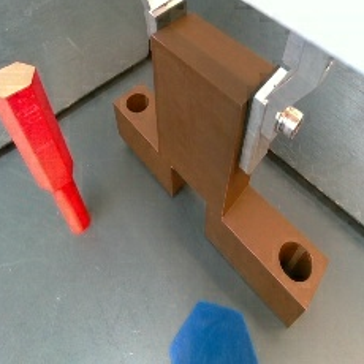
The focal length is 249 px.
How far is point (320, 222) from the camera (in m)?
0.196
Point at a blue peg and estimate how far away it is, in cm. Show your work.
Location: (212, 336)
Opposite edges: (177, 332), (249, 332)
Size in the image = 249 − 177 = 72 px
Actual size ≈ 1.8 cm
Depth = focal length × actual size ÷ size in the image = 249 × 1.8 ÷ 72 = 6.2 cm
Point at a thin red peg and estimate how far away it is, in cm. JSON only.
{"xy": [41, 141], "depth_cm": 13.3}
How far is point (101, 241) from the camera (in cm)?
18.6
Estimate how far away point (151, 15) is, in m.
0.142
